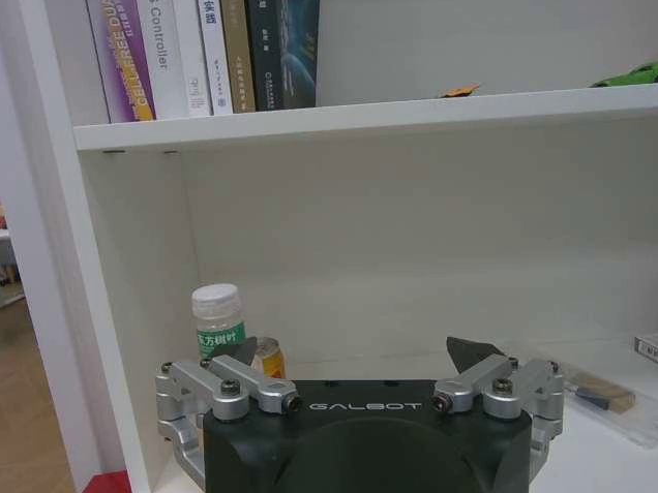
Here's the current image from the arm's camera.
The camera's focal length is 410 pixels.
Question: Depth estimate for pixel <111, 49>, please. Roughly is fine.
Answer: 36 centimetres

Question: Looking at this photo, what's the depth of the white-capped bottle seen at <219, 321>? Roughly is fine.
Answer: 34 centimetres

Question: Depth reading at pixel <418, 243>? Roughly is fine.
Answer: 58 centimetres

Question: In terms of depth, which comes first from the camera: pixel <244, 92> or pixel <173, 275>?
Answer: pixel <244, 92>

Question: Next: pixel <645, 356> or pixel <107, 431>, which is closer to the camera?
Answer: pixel <645, 356>

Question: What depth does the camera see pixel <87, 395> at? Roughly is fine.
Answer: 63 centimetres

